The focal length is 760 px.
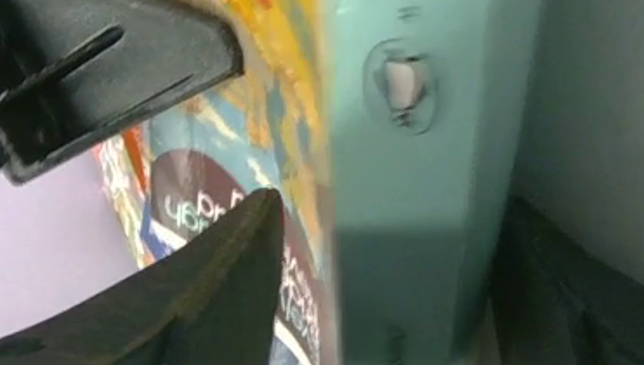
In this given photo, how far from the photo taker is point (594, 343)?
0.253 ft

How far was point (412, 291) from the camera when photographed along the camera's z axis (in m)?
0.115

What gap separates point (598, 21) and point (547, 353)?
4.8cm

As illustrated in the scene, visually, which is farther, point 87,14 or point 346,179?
point 87,14

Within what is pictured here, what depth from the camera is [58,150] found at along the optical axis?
227mm

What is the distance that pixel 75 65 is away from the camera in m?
0.212

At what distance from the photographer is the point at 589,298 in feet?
0.292

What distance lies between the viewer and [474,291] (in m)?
0.124

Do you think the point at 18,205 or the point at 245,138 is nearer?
the point at 245,138

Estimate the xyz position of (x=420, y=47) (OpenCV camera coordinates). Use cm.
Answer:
(1.2, -1.6, 9.1)

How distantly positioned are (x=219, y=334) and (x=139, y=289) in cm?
1.1

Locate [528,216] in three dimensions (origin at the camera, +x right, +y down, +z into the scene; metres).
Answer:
(0.034, 0.005, 0.122)

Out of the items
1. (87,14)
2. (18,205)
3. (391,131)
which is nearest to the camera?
(391,131)

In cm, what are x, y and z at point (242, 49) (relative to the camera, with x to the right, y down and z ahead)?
(-2.0, -3.4, 19.0)

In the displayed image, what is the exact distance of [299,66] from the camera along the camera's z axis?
162mm

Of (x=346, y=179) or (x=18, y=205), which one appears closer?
(x=346, y=179)

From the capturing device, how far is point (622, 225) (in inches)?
4.57

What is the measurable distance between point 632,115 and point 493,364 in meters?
0.083

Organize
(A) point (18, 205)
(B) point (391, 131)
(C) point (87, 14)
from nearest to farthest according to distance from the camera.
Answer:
(B) point (391, 131) → (C) point (87, 14) → (A) point (18, 205)

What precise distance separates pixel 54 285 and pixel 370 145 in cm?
87.4

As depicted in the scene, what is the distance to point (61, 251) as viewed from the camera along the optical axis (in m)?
0.912

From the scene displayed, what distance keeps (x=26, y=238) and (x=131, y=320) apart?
87.0 centimetres

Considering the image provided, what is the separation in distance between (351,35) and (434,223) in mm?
31
